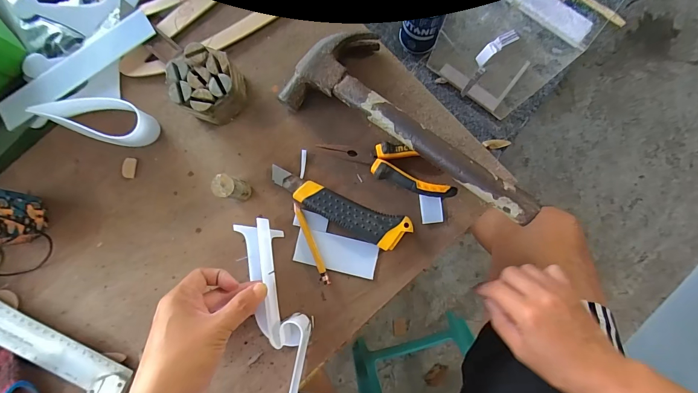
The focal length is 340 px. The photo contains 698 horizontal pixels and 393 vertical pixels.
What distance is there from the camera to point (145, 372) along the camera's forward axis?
268 mm

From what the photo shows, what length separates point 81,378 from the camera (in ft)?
1.229

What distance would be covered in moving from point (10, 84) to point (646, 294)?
5.110 ft

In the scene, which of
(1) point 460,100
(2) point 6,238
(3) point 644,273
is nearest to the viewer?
(2) point 6,238

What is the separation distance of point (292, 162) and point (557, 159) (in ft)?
3.452

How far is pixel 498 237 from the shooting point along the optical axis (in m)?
0.536

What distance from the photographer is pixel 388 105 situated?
1.195ft

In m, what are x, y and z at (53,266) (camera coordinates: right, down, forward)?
(-0.345, 0.082, 0.399)

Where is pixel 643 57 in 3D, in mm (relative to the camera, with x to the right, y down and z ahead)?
(974, -458, 1128)

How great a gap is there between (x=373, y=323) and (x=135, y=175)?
90.7cm

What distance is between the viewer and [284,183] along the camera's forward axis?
0.392 meters

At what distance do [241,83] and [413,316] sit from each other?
94.1 cm

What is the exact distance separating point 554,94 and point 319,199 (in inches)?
42.51

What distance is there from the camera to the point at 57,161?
415 mm

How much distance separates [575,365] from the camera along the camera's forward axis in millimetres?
319

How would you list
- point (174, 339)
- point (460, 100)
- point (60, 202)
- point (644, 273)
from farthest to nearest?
point (644, 273), point (460, 100), point (60, 202), point (174, 339)

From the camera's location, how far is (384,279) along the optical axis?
0.383 meters

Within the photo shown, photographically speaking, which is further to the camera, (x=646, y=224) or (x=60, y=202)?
(x=646, y=224)

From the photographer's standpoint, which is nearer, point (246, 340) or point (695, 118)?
point (246, 340)

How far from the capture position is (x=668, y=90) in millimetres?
1108

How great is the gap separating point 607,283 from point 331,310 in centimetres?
111.3

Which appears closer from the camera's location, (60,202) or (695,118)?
(60,202)

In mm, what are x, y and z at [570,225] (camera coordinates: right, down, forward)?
(289, 37, 446)
